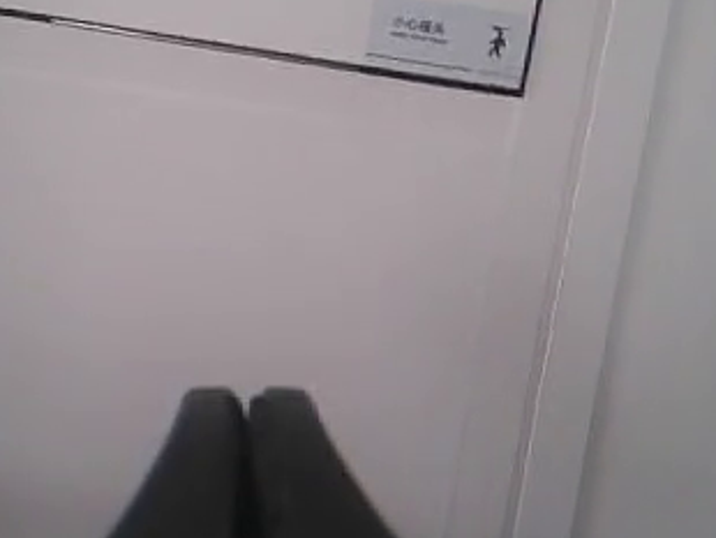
estimated depth of pixel (308,158): 42in
more distant of pixel (705,56) / pixel (264,458): Pixel (705,56)
pixel (705,56) distance from pixel (700,160): 4in
pixel (426,315) depth: 44in
pixel (382,38) depth value: 42in
pixel (700,160) depth (from camera): 44in
